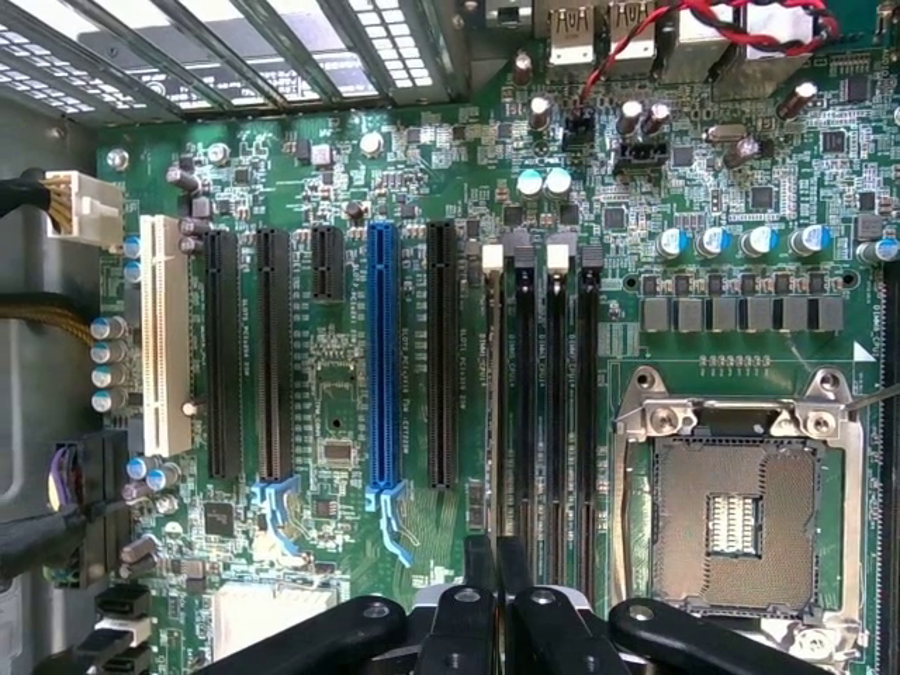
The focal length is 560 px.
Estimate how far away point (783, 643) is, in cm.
17.7
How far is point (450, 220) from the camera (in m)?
0.187
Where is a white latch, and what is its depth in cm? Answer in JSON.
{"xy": [494, 258], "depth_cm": 17.7}
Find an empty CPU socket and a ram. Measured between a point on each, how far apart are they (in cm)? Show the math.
Empty CPU socket: at (731, 522), depth ≈ 18.1 cm
Ram: at (494, 408), depth ≈ 18.7 cm
Offset in the image plane ≈ 8.6 cm
Depth offset = 18.7 - 18.1 = 0.6 cm
Distance = sqrt(offset in the image plane^2 + depth offset^2) = sqrt(8.6^2 + 0.6^2) = 8.6 cm
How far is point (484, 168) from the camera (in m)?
0.191
